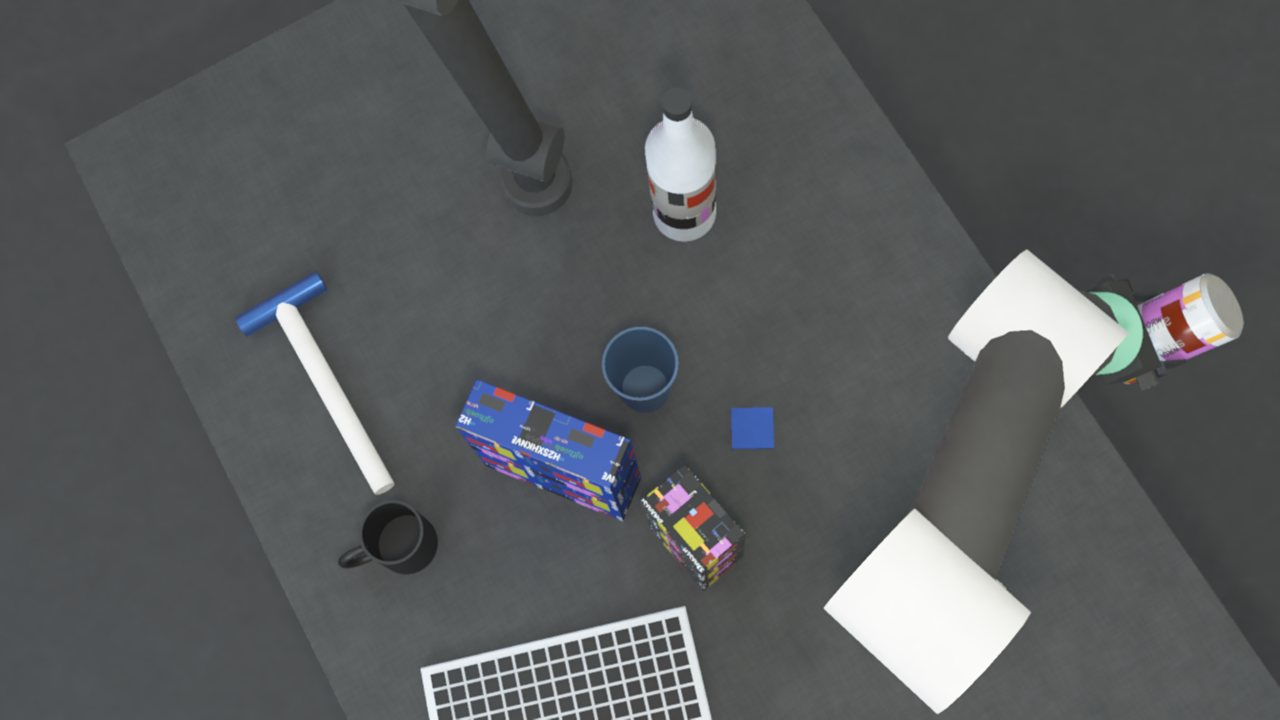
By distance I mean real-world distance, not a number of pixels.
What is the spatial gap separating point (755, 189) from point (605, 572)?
49.5 cm

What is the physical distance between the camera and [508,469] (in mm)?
1606

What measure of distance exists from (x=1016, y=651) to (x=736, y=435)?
38.9 cm

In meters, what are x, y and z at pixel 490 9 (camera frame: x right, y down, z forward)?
(-0.190, -0.446, 1.818)

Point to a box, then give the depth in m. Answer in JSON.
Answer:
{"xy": [694, 527], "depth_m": 1.453}

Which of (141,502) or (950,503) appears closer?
(950,503)

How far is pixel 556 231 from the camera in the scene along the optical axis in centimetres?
173.1

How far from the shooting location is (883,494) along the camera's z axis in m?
1.622

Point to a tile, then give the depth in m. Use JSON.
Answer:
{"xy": [752, 428], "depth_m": 1.648}

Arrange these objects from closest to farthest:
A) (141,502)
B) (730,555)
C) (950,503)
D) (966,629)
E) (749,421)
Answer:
(966,629) < (950,503) < (730,555) < (749,421) < (141,502)

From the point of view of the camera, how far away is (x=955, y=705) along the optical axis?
155.5cm

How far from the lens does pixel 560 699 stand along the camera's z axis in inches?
61.55

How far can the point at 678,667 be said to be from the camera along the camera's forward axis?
5.146 feet

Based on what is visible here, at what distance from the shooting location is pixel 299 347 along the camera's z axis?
1.683m

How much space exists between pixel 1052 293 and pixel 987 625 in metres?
0.316

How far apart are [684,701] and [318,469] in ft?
1.643

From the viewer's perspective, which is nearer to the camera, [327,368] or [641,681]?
[641,681]

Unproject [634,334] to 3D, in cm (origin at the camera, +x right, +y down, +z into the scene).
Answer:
(-0.6, -2.8, 158.9)

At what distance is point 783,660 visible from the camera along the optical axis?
1.578 metres
